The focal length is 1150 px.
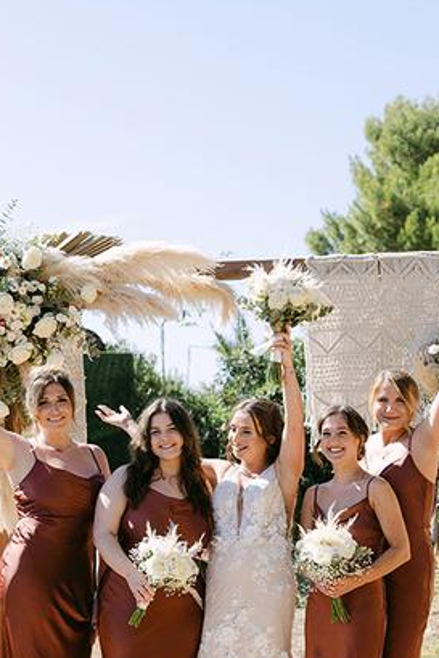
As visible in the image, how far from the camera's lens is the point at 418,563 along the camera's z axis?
549 centimetres

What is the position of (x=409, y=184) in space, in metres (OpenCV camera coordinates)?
(3.97, -3.03, 24.27)

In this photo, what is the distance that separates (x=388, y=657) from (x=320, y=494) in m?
0.84

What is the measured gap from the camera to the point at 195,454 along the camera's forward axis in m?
5.32

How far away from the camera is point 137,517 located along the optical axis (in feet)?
17.1

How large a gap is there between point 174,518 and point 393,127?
21124mm

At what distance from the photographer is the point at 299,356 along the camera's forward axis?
1421 centimetres

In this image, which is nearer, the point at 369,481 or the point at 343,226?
the point at 369,481

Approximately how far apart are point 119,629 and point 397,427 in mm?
1700

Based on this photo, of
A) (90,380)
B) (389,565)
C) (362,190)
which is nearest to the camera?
(389,565)

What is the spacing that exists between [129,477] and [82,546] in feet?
1.48

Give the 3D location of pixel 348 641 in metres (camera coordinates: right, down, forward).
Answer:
(0.58, 1.40, 5.13)

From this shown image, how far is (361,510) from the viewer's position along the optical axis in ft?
17.1

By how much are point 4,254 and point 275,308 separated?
1.65 metres

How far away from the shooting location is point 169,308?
21.4 feet

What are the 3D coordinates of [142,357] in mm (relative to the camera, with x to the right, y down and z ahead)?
(-1051, 395, 15583)

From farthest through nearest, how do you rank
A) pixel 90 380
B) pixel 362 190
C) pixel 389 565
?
pixel 362 190
pixel 90 380
pixel 389 565

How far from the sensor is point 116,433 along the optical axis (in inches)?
502

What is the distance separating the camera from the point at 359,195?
2481cm

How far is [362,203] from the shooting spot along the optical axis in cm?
2457

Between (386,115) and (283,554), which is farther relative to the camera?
(386,115)

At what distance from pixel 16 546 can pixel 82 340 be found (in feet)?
4.67

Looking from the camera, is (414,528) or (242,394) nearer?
(414,528)
